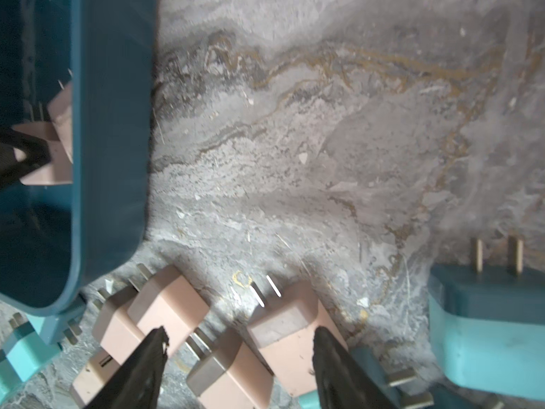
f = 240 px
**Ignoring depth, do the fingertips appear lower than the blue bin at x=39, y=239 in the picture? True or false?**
True

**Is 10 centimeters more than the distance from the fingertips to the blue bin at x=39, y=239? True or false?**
False

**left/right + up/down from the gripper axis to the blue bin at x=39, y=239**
18.7 centimeters left, 3.2 centimeters down

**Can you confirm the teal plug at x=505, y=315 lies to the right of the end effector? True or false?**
True

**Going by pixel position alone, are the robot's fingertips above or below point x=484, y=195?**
Below

